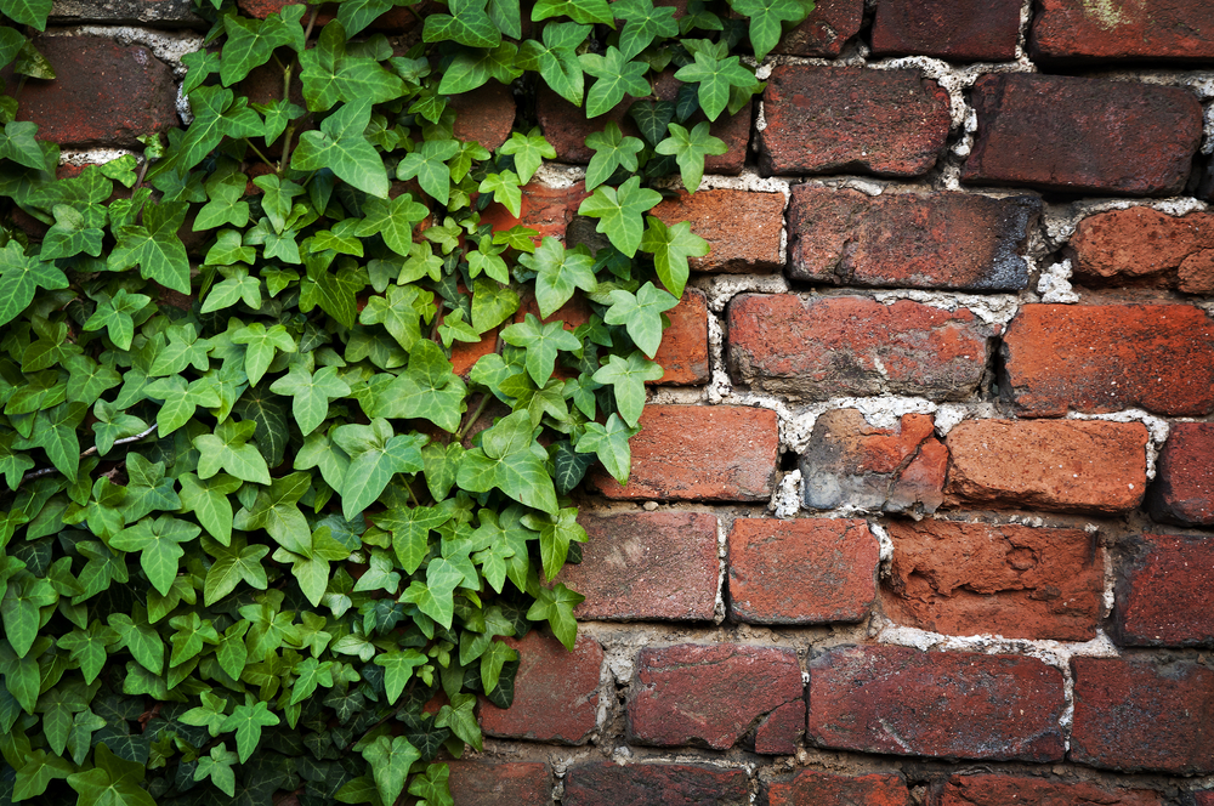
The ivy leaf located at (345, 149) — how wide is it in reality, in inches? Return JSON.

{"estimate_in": 2.8}

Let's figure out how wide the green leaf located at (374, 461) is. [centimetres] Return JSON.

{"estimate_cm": 7.1}

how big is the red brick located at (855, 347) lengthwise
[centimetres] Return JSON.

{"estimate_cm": 22.0}

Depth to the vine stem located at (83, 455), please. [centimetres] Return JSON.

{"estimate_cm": 72.2}

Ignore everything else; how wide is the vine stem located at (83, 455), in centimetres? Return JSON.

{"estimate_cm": 0.4}

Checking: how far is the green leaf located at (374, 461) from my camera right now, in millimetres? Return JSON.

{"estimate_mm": 694}

